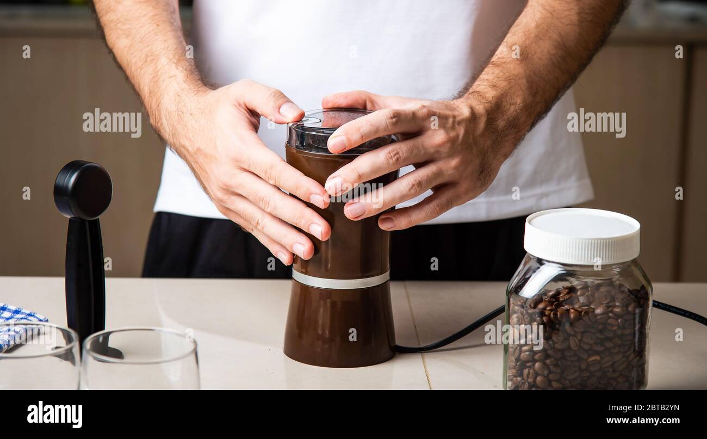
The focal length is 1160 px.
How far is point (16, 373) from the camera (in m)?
0.704
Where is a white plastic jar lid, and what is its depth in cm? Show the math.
Location: (582, 236)
Edges: (525, 233), (640, 239)
Size in pixels = √((640 - 525)² + (239 - 233)²) = 115 px
Physical size ≈ 7.9 cm
Distance from the camera = focal length × physical size / size in pixels = 1160 × 7.9 / 115 = 79.7 cm
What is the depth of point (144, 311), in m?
1.027
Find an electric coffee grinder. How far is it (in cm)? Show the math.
Location: (339, 261)
Edges: (330, 110), (345, 367)
Size in pixels = √((345 - 330)² + (367 - 110)²) = 257 px
Physical size ≈ 19.7 cm
Distance from the camera = focal length × physical size / size in pixels = 1160 × 19.7 / 257 = 88.9 cm
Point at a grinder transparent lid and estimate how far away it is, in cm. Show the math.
Location: (324, 129)
Edges: (287, 129), (395, 136)
Size in pixels = √((395 - 287)² + (136 - 129)²) = 108 px
Physical size ≈ 8.1 cm
Distance from the camera = focal length × physical size / size in pixels = 1160 × 8.1 / 108 = 87.0 cm
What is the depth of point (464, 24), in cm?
114.9
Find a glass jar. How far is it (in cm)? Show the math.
Location: (578, 304)
Edges: (570, 388), (588, 210)
Size in pixels = √((588 - 570)² + (388 - 210)²) = 179 px
Physical size ≈ 12.4 cm
Distance from the camera = focal length × physical size / size in pixels = 1160 × 12.4 / 179 = 80.4 cm
